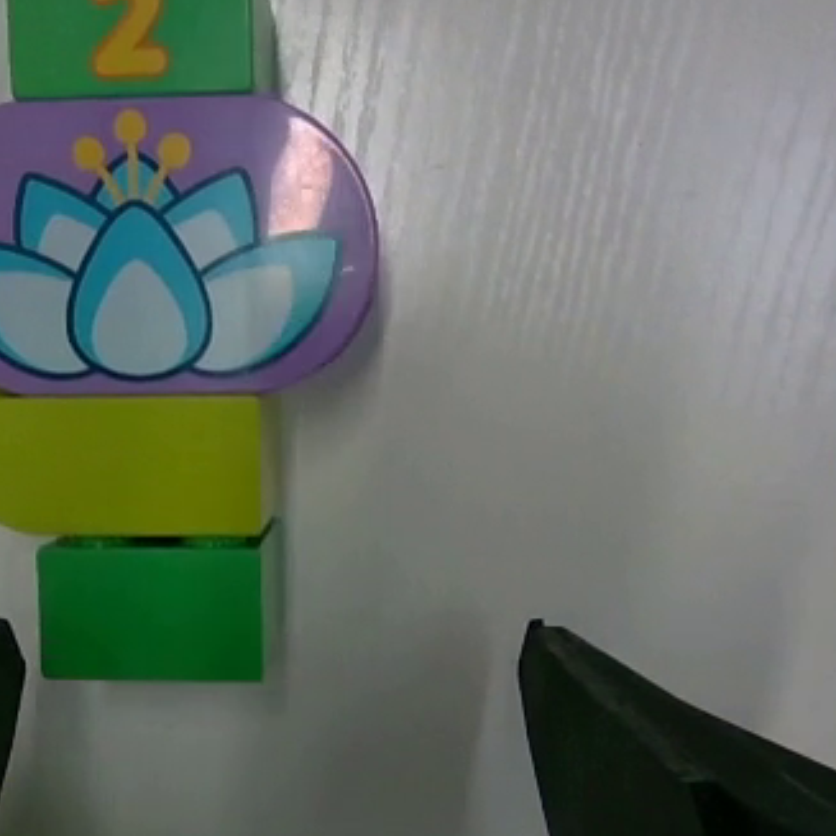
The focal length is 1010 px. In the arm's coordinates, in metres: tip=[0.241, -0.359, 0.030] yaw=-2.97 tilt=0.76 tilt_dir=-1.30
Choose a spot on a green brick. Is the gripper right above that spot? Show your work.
Green brick: pixel (134, 609)
Spot straight below the gripper: (266, 652)
Offset right in the picture ≈ -0.017 m
Offset up in the picture ≈ 0.009 m
Picture right, in the arm's axes = (cos(yaw), sin(yaw)) = (cos(-2.97), sin(-2.97)) = (-0.985, -0.171)
Picture up, in the arm's axes = (-sin(yaw), cos(yaw)) = (0.171, -0.985)
Move = offset right × picture right + offset up × picture up = -0.017 × (-0.985, -0.171) + 0.009 × (0.171, -0.985) = (0.018, -0.006) m
Target = tip + move = (0.241, -0.359) + (0.018, -0.006) = (0.259, -0.365) m
Distance to move = √(0.018² + (-0.006)²) = 0.019 m
Lined up (within 0.02 m)? 0.019 < 0.02, so yes
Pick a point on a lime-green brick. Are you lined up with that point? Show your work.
Lime-green brick: pixel (213, 29)
Spot straight below the gripper: (266, 652)
Offset right in the picture ≈ -0.004 m
Offset up in the picture ≈ 0.084 m
Picture right, in the arm's axes = (cos(yaw), sin(yaw)) = (cos(-2.97), sin(-2.97)) = (-0.985, -0.171)
Picture up, in the arm's axes = (-sin(yaw), cos(yaw)) = (0.171, -0.985)
Move = offset right × picture right + offset up × picture up = -0.004 × (-0.985, -0.171) + 0.084 × (0.171, -0.985) = (0.018, -0.082) m
Target = tip + move = (0.241, -0.359) + (0.018, -0.082) = (0.259, -0.441) m
Distance to move = √(0.018² + (-0.082)²) = 0.084 m
Lined up (within 0.02 m)? 0.084 ≥ 0.02, so no
